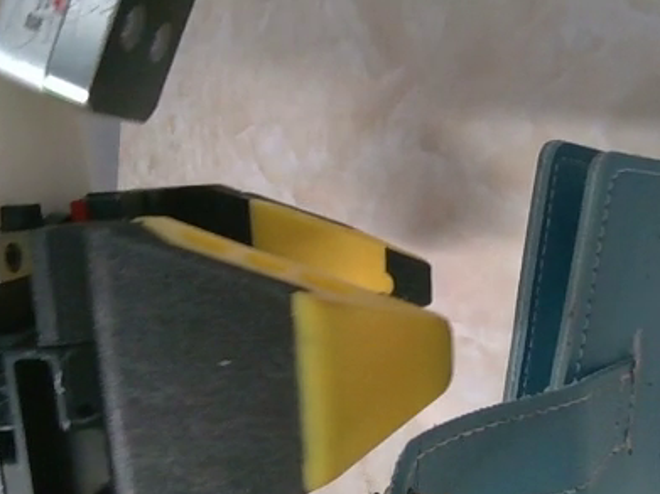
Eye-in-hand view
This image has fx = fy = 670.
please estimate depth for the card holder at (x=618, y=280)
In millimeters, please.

~144 mm

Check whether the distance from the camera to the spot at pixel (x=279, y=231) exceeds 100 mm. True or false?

true

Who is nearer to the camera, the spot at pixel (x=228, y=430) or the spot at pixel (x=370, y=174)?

the spot at pixel (x=228, y=430)

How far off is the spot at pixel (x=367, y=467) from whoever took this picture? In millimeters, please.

~296 mm

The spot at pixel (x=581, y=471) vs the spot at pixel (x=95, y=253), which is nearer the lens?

the spot at pixel (x=95, y=253)

